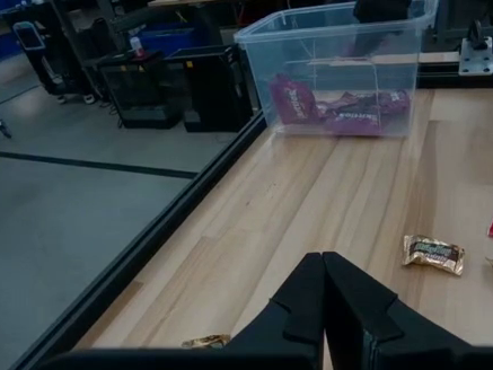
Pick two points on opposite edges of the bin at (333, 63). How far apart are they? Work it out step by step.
True size: about 21.5 cm
Edge pixels: (252, 68), (416, 68)
Size in pixels = 416 - 252 = 164 px
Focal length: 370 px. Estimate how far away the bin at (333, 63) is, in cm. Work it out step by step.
Depth = focal length * true size / size in pixels = 370 * 21.5 / 164 = 48.5 cm
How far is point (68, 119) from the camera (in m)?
3.48
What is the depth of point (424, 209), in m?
0.38
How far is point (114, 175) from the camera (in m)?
2.41
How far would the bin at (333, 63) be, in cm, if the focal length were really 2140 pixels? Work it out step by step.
Depth = focal length * true size / size in pixels = 2140 * 21.5 / 164 = 280.5 cm
